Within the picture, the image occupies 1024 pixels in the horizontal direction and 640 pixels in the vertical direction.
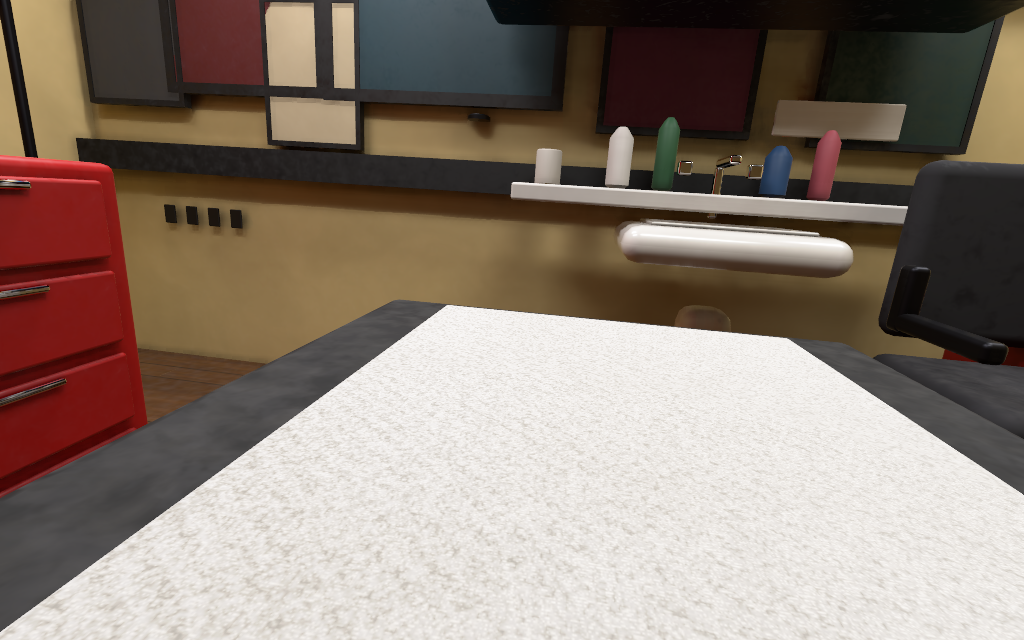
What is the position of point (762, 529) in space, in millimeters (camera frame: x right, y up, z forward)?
(162, -136, 306)

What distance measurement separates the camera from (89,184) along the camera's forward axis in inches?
42.13

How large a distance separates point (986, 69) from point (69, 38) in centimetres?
381.5

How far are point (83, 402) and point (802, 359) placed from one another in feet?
4.90

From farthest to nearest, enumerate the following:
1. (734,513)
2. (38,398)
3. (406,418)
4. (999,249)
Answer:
1. (999,249)
2. (38,398)
3. (406,418)
4. (734,513)

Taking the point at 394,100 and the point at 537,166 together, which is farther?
the point at 394,100

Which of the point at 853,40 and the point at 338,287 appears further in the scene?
the point at 338,287

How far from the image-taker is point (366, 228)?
88.60 inches

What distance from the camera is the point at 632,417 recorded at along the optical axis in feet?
1.50

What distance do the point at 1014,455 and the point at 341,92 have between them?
230.8 cm

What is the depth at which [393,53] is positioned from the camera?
1989 millimetres

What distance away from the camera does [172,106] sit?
2.19 m

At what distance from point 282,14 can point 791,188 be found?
2.23 meters

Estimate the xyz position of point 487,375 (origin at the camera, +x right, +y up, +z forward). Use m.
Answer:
(-0.028, -0.063, 0.538)

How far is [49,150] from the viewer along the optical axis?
7.058ft

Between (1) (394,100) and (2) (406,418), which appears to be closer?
(2) (406,418)

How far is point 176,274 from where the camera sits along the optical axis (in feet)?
8.08

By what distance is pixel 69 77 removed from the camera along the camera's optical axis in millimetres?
2203

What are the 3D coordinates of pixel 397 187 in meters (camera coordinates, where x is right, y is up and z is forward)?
(-0.530, 0.613, 2.182)

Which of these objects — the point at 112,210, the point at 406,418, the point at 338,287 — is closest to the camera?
the point at 406,418

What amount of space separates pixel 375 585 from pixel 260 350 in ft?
8.47

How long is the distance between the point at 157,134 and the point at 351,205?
3.388 feet

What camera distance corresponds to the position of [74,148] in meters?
2.25
